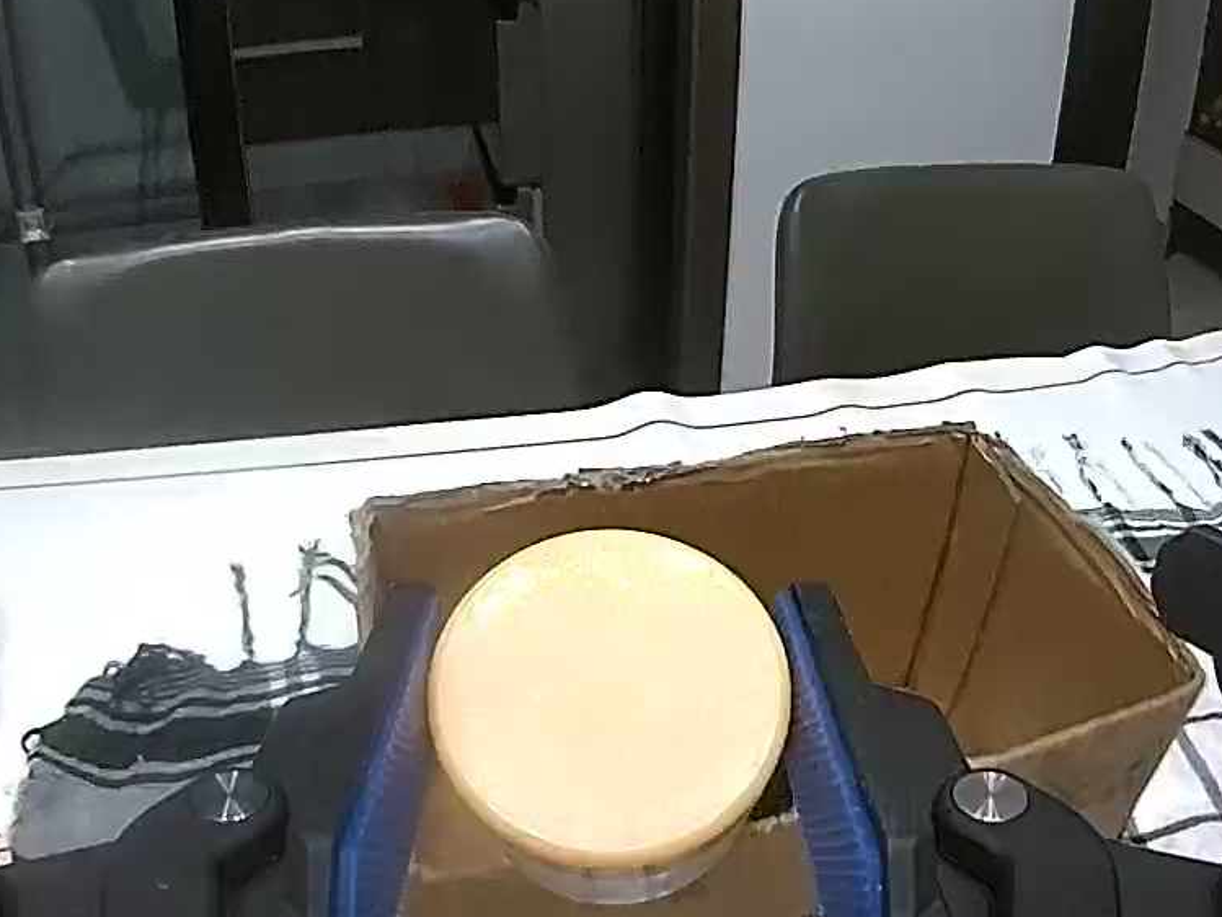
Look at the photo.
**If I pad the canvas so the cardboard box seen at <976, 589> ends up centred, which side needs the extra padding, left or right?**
right

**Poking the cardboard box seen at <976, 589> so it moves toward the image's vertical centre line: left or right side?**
right

